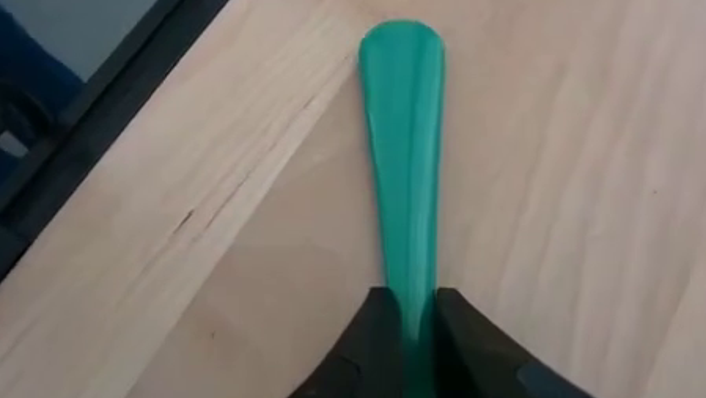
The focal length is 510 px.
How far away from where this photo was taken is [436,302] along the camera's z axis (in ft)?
0.323

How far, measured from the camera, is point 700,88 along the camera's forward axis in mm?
114

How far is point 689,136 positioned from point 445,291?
6.5 cm

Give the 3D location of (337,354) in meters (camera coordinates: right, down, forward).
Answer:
(-0.002, 0.022, 0.073)

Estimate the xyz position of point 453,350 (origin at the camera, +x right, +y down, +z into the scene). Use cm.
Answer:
(1.6, 2.3, 7.7)

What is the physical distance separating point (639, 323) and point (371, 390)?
2.66 inches

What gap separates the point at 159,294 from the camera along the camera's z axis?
11.3 cm

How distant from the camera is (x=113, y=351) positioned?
0.110m

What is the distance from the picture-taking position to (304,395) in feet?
0.203

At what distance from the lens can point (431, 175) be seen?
11.1 cm

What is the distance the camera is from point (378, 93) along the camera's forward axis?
11.7 cm

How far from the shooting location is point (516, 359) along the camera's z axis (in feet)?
0.237

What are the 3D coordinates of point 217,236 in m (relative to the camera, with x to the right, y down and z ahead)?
(-0.030, 0.009, 0.115)

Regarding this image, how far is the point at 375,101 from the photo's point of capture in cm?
11.7
